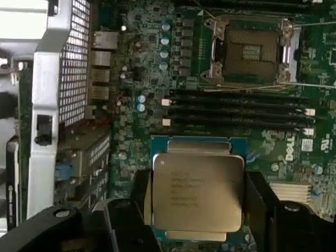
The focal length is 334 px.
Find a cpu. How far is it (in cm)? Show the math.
Position in the image: (198, 197)
Edges: (192, 240), (196, 141)
Apparent span = sqrt((196 - 192)**2 + (240 - 141)**2) = 99 px
True span ~ 4.1 cm
Distance = focal length * true span / apparent span = 334 * 4.1 / 99 = 13.8 cm
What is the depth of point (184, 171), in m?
0.138
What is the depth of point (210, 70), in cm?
35.4
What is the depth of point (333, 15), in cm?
35.6
